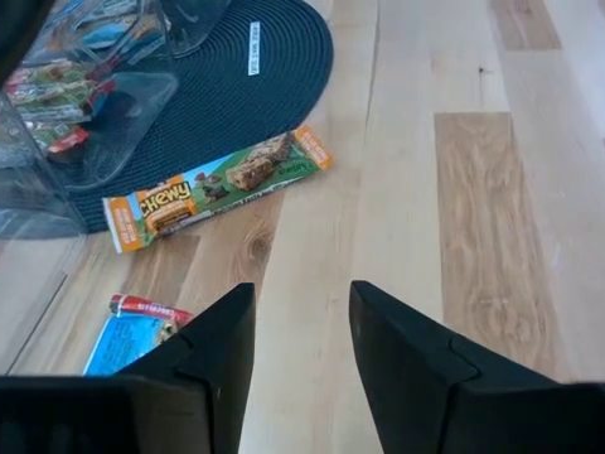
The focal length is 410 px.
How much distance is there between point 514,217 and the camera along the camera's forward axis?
224 mm

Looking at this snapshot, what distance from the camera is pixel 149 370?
0.059 meters

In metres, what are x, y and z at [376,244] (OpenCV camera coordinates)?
(0.039, 0.009, 0.222)

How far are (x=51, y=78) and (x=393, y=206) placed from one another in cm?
30.4

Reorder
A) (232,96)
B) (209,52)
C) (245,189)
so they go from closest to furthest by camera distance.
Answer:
(245,189)
(232,96)
(209,52)

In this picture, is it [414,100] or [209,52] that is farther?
[209,52]

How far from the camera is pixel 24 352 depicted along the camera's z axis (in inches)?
7.85

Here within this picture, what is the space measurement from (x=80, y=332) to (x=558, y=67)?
35.3 cm

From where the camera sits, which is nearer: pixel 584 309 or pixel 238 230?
pixel 584 309

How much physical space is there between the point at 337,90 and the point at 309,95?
0.071 feet

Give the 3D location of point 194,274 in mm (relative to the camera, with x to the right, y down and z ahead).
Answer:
(-60, 26, 221)

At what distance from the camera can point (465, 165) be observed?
9.89 inches

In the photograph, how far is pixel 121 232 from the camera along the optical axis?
230mm

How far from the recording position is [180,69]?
1.196 feet

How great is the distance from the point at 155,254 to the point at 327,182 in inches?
4.41

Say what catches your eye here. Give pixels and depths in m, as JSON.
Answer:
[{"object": "blue bar", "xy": [131, 343], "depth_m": 0.179}, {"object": "orange-brown bar", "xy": [221, 189], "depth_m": 0.241}]

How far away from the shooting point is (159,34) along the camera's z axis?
387 millimetres

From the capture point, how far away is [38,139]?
0.286 meters
